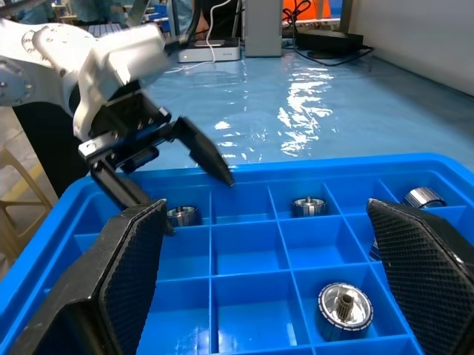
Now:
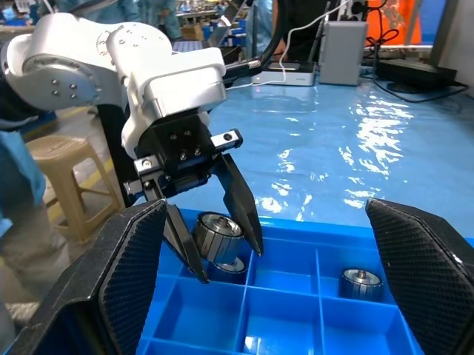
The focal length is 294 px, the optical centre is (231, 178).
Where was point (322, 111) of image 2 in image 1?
[252, 80]
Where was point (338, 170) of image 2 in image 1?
[275, 128]
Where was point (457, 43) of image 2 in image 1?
[359, 11]
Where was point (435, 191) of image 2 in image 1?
[359, 133]
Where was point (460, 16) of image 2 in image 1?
out of view
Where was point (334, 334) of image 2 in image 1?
[294, 253]
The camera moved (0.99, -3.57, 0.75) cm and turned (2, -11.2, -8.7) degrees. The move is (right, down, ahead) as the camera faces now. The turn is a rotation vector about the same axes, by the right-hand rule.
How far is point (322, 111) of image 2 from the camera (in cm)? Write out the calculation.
In image 1: (252, 80)
Lens distortion: small
Corrected for the turn = (252, 80) rotated by (-2, 11.2, 8.7) degrees = (325, 97)
Parallax in y = 97 - 111 = -14 px
Pixels from centre = 97 - 178 = -81 px
Depth = (focal length * move down - pixels from centre * move ahead) / parallax = (294 * (-3.57) - (-81) * 0.75) / (-14) = (-1049.58 - (-60.75)) / (-14) = -988.83 / (-14) = 70.6 cm
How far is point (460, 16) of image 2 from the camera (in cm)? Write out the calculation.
In image 1: out of view, so can't triangulate
Depth ≈ 83.2 cm
